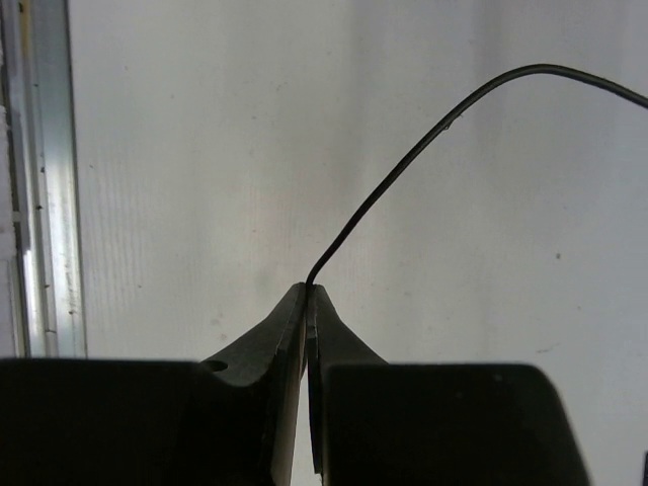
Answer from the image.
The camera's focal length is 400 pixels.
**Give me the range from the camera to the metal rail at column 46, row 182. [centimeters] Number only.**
29.5

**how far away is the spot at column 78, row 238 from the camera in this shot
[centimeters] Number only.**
30.5

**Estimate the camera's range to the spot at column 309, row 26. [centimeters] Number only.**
34.1

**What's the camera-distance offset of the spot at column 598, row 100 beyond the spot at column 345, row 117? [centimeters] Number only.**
8.5

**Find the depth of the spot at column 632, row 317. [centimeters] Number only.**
49.6

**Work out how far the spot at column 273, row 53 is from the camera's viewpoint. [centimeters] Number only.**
33.4

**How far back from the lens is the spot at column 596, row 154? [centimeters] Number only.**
45.1

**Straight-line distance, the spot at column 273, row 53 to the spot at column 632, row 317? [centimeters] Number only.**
52.7

